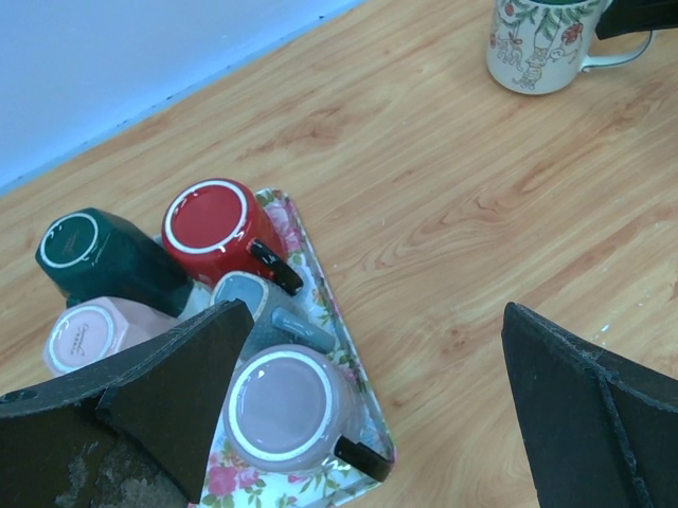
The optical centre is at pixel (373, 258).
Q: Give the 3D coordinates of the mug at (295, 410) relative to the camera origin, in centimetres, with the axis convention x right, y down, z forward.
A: (-5.2, 9.9, 30.0)
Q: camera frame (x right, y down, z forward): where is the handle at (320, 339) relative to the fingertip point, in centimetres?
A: (-4.0, 4.6, 21.1)
